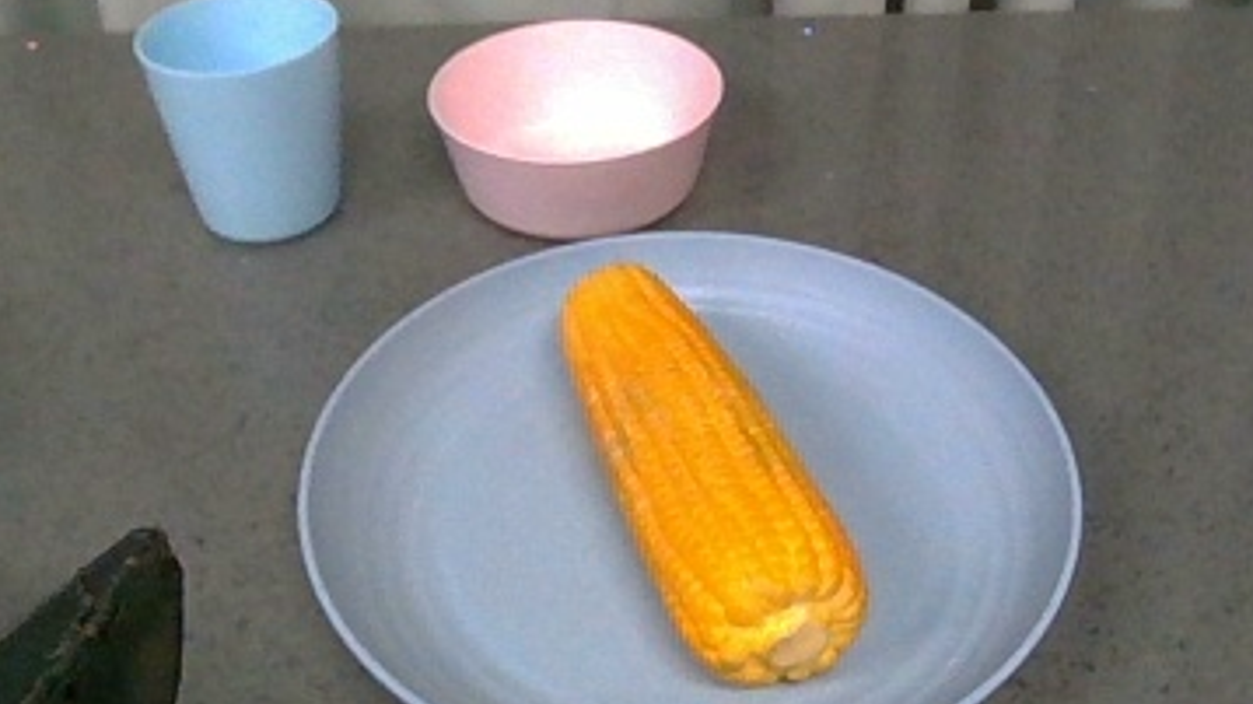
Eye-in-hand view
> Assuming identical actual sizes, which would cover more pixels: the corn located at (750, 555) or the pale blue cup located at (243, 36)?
The corn.
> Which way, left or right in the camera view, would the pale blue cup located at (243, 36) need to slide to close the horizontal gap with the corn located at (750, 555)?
Right.
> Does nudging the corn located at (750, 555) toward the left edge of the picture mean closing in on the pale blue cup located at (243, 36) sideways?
Yes.
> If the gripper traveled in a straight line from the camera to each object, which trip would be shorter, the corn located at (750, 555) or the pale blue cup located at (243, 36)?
The corn.
